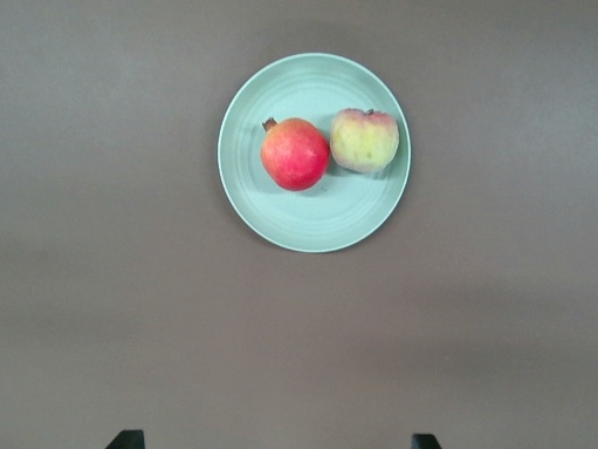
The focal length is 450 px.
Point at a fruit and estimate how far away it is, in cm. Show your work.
Position in the image: (294, 152)
Edge pixels: (294, 118), (294, 190)
Size in the image = 190 - 118 = 72 px
Actual size ≈ 7.5 cm
Depth = focal length * actual size / size in the image = 450 * 7.5 / 72 = 46.9 cm
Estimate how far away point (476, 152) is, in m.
0.551
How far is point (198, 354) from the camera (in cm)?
61.3
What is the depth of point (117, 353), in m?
0.615
